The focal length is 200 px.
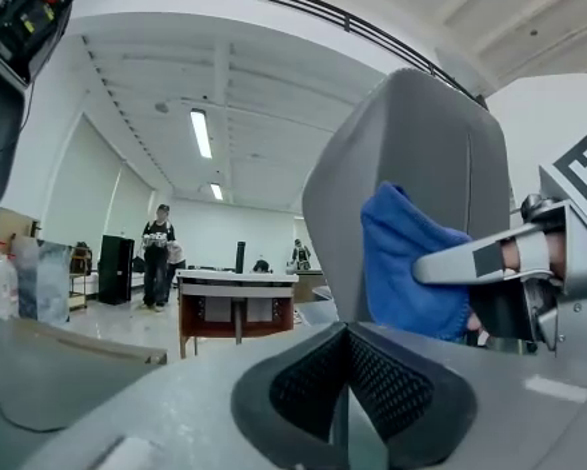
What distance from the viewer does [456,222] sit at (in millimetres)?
223

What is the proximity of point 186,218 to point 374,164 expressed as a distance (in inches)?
255.08

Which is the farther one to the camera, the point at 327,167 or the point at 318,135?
the point at 318,135

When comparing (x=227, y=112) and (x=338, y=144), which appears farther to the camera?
(x=227, y=112)

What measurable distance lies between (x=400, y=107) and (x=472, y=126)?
0.514ft

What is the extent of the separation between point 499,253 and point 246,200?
617.6 centimetres

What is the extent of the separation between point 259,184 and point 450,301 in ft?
18.116

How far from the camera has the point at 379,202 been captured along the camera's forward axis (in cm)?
16.7

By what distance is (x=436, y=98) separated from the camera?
8.07 inches

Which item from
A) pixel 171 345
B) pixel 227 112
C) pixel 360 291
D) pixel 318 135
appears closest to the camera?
pixel 360 291

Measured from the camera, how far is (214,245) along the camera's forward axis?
586.1cm

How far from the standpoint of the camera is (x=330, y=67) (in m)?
1.610

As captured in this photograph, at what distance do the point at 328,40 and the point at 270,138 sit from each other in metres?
2.057

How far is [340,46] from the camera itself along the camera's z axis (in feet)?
4.696

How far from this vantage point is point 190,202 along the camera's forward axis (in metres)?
5.875

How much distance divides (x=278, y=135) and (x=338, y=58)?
1.894 metres

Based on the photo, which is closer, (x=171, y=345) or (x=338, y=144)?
(x=338, y=144)

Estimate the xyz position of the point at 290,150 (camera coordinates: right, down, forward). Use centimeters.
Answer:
(-10.3, -159.2, 366.5)

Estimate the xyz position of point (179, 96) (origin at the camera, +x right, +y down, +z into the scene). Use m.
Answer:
(-1.704, -1.887, 2.442)

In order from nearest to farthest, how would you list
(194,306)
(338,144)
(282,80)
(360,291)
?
(360,291)
(338,144)
(194,306)
(282,80)

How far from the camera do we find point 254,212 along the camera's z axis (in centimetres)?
611.2

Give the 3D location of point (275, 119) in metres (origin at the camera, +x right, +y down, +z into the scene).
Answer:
(-0.315, -1.656, 2.716)

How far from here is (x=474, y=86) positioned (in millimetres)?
2854
